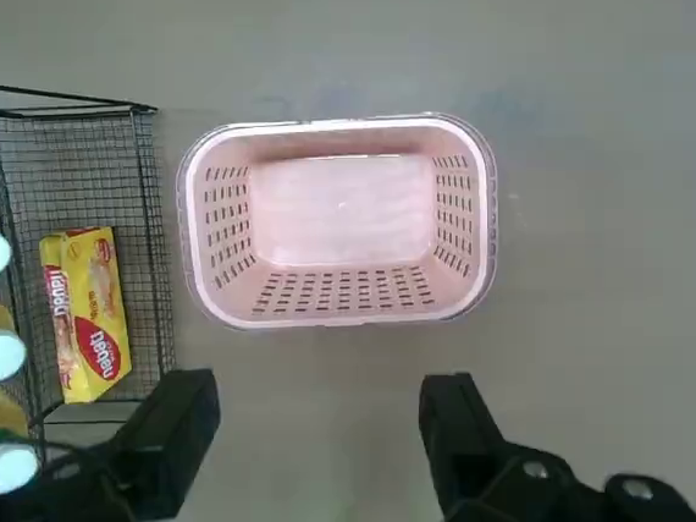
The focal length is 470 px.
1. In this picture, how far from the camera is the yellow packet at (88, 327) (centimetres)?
56.3cm
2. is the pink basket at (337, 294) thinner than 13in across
Yes
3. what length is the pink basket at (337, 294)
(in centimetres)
30.1cm
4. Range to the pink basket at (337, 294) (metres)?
0.536m
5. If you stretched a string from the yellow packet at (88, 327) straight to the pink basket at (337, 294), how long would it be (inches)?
12.0in
